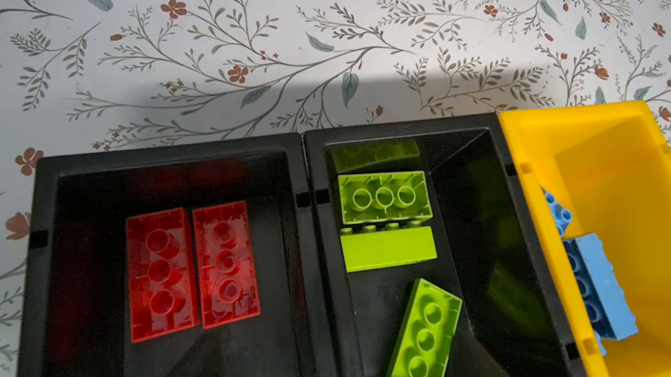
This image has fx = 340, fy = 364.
Moving straight along its axis, the tool tip reaches the level of the yellow bin seen at [608, 147] after 0.157 m.
Measured sideways from the fingers, the position of the yellow bin seen at [608, 147] is 0.198 m to the right.
